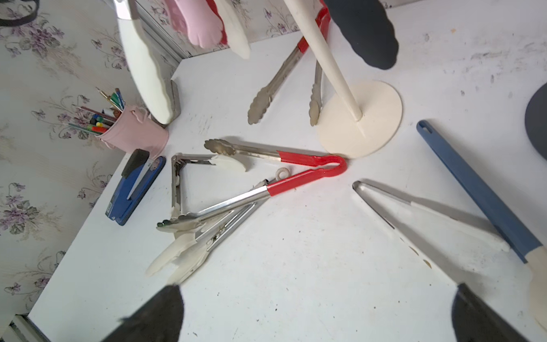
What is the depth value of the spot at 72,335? 57.1 cm
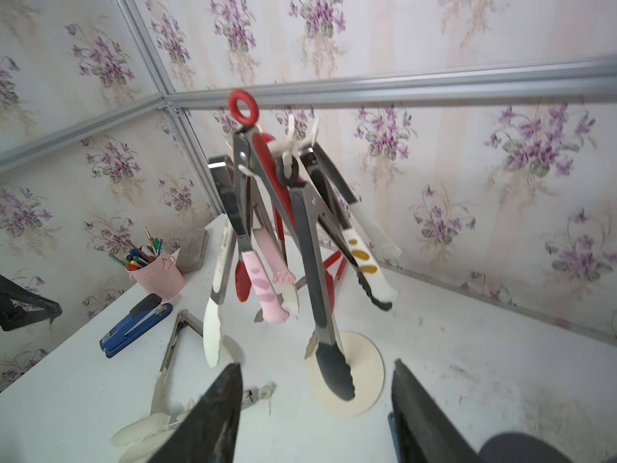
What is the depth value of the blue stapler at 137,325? 62.5 cm
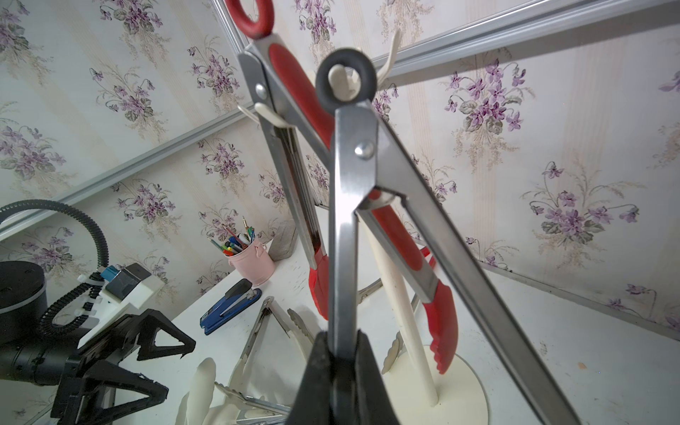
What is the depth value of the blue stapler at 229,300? 61.0 cm
